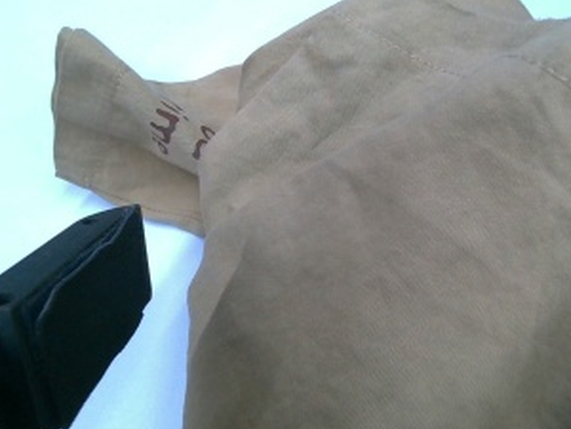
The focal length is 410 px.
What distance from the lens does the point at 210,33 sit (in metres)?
0.242

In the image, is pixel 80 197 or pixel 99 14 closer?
pixel 80 197

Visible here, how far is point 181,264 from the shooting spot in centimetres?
17.8

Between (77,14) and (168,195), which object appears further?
(77,14)

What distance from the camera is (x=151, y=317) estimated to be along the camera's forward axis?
169mm

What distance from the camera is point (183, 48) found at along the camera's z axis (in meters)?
0.240

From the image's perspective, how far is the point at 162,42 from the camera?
0.245 metres

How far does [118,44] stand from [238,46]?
0.244 feet

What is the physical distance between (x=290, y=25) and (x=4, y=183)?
169mm

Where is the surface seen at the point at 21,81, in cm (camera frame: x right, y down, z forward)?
(-15.1, -7.7, 24.8)

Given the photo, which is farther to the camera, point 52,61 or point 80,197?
point 52,61

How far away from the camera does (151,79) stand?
9.17 inches

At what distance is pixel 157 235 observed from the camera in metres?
0.186

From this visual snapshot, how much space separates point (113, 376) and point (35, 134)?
13.9 centimetres

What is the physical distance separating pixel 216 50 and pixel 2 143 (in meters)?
0.122

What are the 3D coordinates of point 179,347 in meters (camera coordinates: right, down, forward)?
(-0.040, 0.051, 0.161)

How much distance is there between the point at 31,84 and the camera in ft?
0.804
